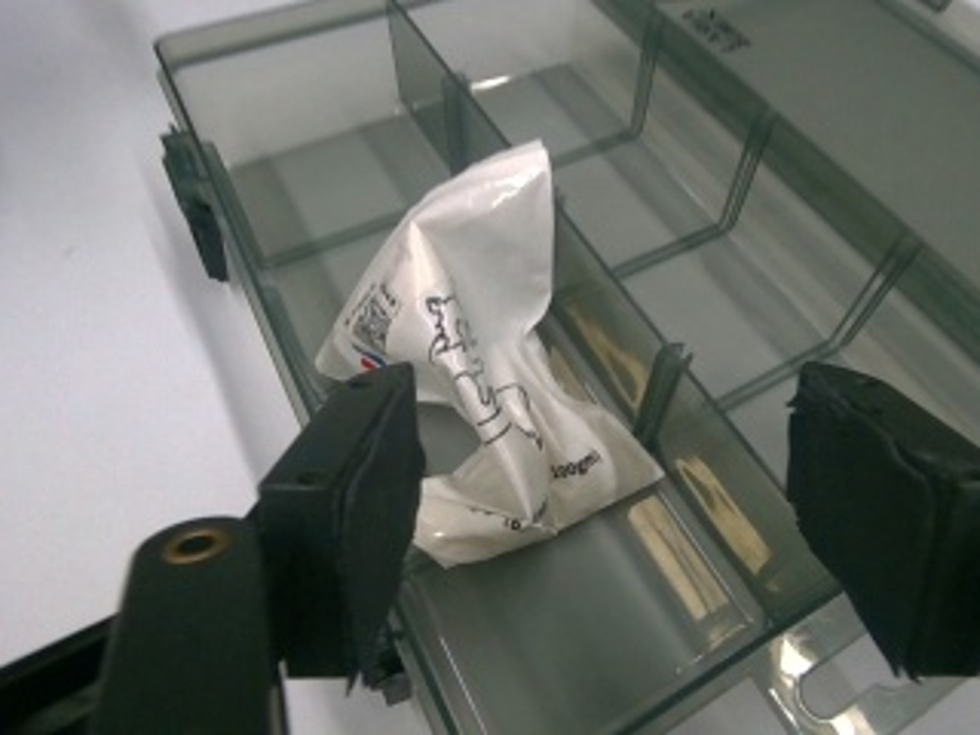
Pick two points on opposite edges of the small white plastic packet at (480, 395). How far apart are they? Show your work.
Actual size ≈ 7.0 cm
Edges: (414, 210), (532, 539)
Size in pixels = √((532 − 414)² + (539 − 210)²) = 350 px
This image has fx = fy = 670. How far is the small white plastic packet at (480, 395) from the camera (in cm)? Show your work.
Depth = focal length × actual size / size in pixels = 670 × 7.0 / 350 = 13.4 cm
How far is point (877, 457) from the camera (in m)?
0.077
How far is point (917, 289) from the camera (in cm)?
14.7
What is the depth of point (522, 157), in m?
0.143
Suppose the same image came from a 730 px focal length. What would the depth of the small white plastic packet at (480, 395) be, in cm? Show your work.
Depth = focal length × actual size / size in pixels = 730 × 7.0 / 350 = 14.6 cm
